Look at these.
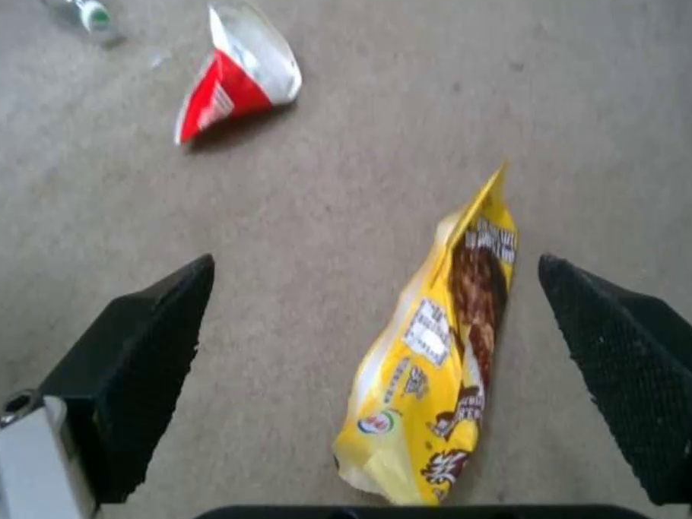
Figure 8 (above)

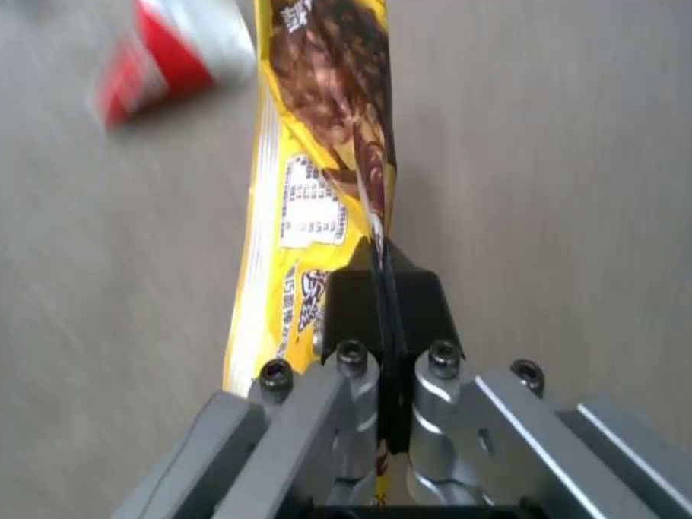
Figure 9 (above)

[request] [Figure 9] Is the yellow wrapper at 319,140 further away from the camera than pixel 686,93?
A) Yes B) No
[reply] B) No
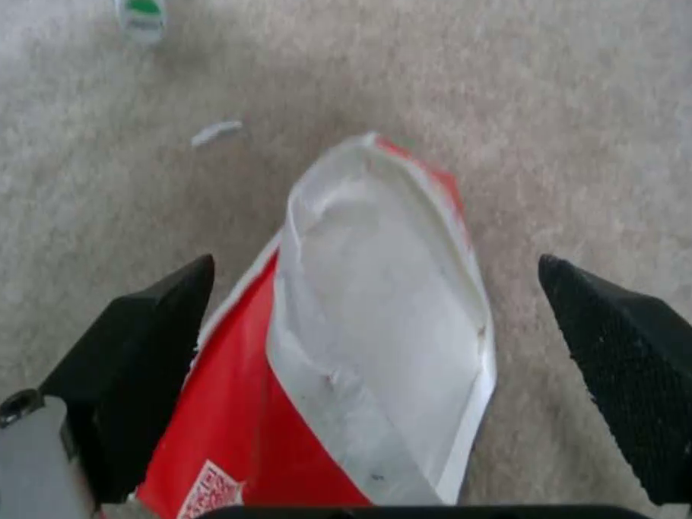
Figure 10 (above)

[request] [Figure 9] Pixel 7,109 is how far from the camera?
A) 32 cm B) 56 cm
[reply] A) 32 cm
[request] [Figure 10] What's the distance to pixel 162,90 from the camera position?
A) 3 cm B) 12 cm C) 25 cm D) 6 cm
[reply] C) 25 cm
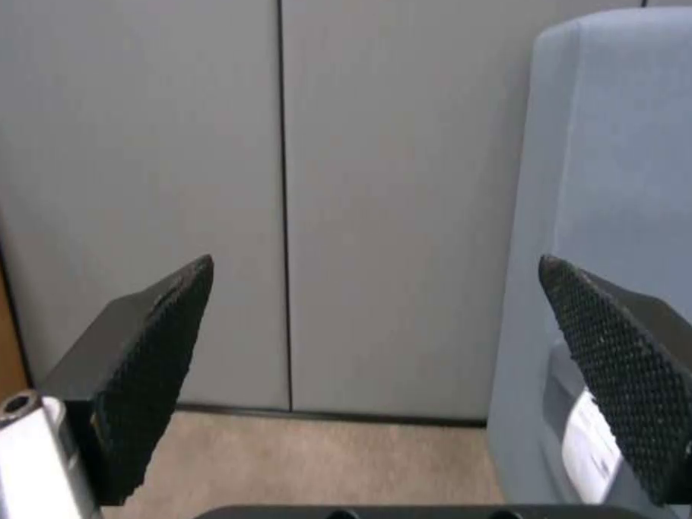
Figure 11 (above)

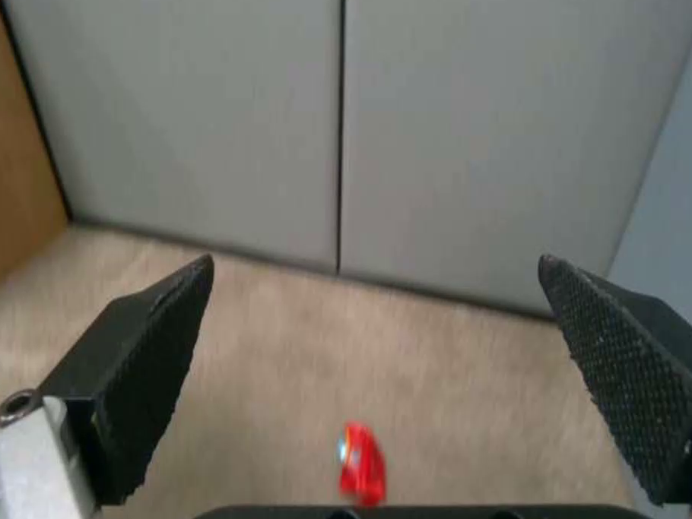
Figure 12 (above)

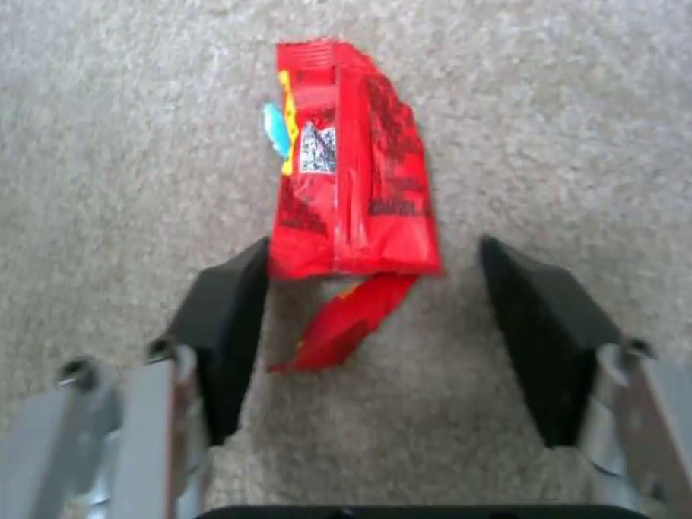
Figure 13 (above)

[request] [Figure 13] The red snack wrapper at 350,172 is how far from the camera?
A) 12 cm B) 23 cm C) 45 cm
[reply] A) 12 cm
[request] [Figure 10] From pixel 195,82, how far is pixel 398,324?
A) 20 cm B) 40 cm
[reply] A) 20 cm
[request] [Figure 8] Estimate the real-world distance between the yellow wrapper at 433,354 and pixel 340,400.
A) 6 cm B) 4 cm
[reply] A) 6 cm
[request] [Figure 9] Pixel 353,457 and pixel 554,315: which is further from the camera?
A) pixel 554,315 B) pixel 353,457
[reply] A) pixel 554,315
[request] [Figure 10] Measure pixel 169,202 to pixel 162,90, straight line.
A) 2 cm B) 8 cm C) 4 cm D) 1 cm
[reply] B) 8 cm
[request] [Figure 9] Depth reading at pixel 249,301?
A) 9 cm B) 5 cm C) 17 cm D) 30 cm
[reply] C) 17 cm
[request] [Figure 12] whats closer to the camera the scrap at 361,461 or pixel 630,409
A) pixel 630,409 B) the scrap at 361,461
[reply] A) pixel 630,409
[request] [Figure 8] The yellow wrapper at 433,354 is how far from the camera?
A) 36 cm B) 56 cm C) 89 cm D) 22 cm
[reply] D) 22 cm
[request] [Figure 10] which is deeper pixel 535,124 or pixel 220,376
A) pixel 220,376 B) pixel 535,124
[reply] B) pixel 535,124
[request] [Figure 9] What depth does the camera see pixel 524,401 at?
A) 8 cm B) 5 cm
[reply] A) 8 cm
